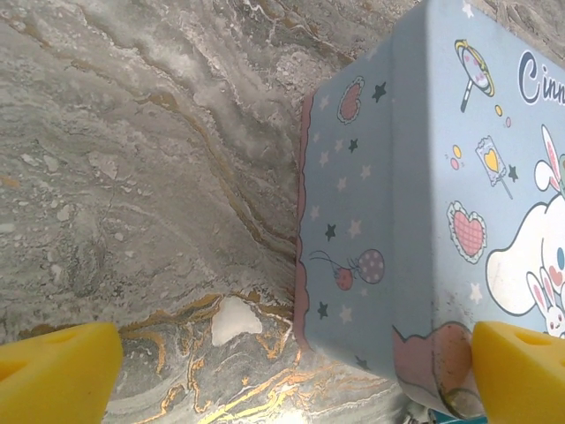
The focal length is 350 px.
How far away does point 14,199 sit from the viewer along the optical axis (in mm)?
106

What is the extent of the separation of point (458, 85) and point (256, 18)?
100mm

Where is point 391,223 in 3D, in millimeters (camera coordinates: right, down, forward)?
(33, 3, 104)

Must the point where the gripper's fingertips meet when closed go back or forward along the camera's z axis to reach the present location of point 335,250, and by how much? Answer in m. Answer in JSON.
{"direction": "forward", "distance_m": 0.033}

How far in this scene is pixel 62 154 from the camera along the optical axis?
11.4 centimetres

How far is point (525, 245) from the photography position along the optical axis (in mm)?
112

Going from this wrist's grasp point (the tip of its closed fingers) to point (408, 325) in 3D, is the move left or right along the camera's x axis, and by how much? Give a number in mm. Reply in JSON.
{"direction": "right", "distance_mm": 32}

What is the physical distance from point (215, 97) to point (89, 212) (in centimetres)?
6.7

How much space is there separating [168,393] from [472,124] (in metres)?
0.136

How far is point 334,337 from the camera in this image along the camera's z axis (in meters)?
0.120

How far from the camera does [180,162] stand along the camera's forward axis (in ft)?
0.438

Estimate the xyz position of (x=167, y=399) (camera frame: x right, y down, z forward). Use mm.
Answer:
(-40, 67, 122)

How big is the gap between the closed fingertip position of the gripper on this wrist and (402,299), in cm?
3.3

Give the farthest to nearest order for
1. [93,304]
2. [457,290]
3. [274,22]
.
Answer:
[274,22] → [93,304] → [457,290]

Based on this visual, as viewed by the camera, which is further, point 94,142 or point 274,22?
point 274,22

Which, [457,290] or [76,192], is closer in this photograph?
[457,290]

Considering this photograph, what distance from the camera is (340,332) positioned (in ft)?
0.385

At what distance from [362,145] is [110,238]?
0.092m

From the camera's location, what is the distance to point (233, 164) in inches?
5.70

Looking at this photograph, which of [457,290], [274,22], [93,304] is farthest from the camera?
[274,22]

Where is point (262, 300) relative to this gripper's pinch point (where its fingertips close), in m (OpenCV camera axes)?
(-0.009, 0.002, 0.051)

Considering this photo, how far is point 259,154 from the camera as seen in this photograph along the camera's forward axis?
152 millimetres

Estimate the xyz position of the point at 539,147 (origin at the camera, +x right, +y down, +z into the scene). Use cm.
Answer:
(9.4, -2.3, 12.5)

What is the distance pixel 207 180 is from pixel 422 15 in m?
0.093

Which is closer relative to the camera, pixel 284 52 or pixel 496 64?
pixel 496 64

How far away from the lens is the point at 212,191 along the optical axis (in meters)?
0.139

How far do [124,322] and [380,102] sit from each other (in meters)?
0.114
